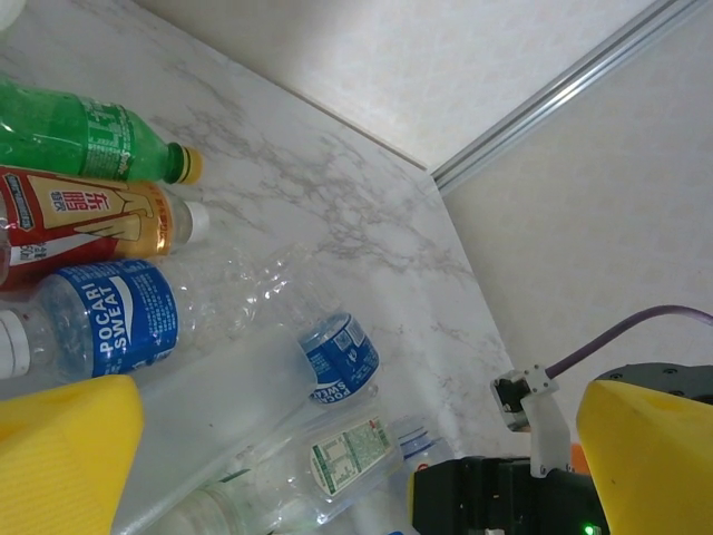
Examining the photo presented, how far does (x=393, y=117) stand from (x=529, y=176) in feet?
0.883

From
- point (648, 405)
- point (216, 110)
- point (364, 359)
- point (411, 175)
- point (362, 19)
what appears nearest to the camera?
point (648, 405)

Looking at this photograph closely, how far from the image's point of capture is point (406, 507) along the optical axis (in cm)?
37.3

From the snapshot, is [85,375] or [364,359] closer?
[85,375]

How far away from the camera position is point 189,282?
0.257 m

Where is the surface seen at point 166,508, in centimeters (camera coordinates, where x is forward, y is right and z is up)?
(19.8, -8.6, -11.2)

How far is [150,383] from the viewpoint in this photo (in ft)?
0.756

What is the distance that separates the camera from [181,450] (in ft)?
0.694

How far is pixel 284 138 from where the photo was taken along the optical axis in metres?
0.534

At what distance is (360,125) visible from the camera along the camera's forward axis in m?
0.715

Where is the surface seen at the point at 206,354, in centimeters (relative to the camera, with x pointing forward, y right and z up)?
(26.1, -8.9, -5.4)

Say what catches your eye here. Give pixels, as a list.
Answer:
- crushed clear bottle (334, 457)

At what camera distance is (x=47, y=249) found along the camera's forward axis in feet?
0.718

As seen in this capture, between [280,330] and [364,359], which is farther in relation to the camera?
[364,359]

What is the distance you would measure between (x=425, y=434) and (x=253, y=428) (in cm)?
24.6

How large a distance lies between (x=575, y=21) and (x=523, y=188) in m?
0.266

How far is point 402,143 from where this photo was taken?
2.566ft

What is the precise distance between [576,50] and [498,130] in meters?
0.172
